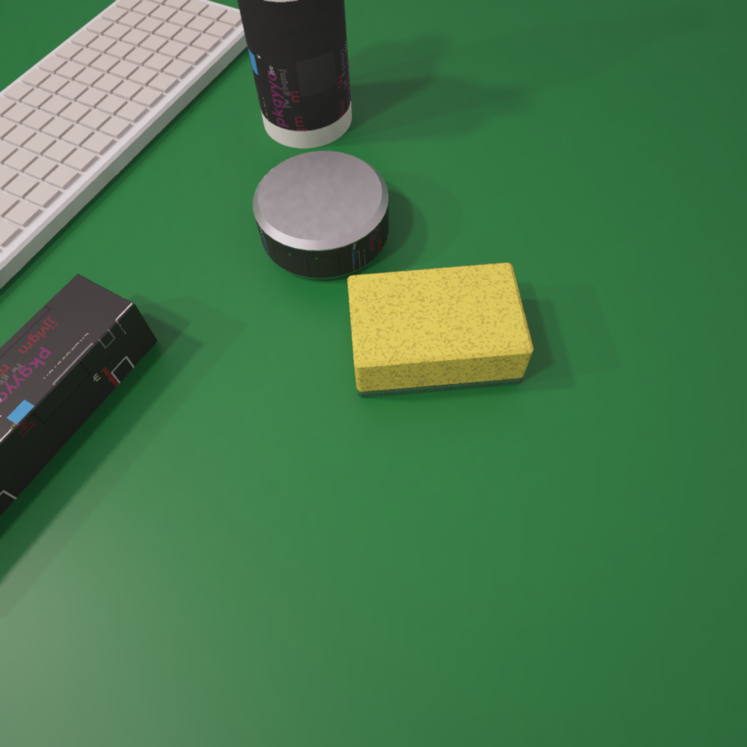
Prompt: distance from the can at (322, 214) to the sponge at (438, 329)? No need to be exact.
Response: 11 centimeters.

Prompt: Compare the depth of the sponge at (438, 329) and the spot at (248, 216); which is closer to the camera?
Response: The sponge at (438, 329).

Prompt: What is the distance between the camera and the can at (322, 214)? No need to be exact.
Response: 37 centimeters.

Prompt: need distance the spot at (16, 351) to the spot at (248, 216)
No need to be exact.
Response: 17 centimeters.

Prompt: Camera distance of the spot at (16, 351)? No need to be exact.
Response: 32 centimeters.

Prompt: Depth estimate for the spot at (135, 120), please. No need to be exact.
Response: 45 centimeters.

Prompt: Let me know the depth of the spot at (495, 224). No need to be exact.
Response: 41 centimeters.

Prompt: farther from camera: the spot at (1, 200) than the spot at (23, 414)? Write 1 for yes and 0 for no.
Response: 1

